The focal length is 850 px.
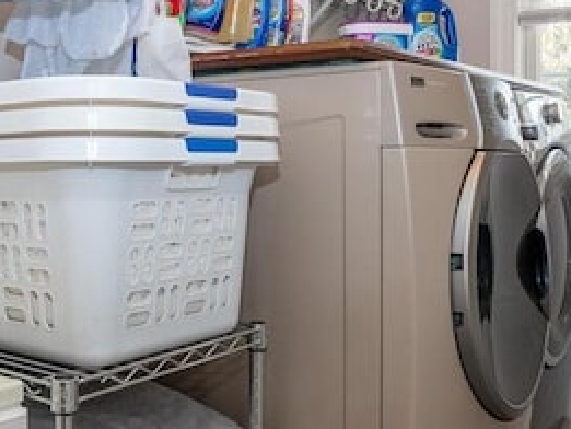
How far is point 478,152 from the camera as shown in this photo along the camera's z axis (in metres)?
1.73

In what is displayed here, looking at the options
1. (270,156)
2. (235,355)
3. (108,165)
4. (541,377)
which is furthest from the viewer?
(541,377)

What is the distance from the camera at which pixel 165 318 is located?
50.3 inches

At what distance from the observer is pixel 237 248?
142 centimetres

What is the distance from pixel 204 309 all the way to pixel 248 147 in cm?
27

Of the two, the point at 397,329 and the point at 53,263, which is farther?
the point at 397,329

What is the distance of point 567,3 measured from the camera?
2.99 metres

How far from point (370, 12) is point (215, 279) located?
177cm

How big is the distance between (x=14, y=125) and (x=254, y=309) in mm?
727

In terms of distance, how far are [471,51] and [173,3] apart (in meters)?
1.49

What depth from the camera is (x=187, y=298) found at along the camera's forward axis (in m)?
1.32

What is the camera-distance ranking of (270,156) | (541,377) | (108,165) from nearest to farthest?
1. (108,165)
2. (270,156)
3. (541,377)

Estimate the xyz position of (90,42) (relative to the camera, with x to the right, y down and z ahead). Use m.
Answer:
(-0.33, -0.29, 1.45)

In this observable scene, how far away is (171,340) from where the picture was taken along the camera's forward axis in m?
1.30

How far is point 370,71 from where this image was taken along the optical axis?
1.56m

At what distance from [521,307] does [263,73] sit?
757 millimetres

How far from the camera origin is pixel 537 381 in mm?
2020

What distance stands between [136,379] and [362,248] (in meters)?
0.52

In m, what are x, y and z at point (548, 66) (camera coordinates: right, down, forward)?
(0.89, -0.50, 3.05)

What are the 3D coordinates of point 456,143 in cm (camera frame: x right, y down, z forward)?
(32, -13, 167)

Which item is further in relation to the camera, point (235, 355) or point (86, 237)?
point (235, 355)

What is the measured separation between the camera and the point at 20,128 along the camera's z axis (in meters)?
1.12

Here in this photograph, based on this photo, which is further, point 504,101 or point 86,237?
point 504,101
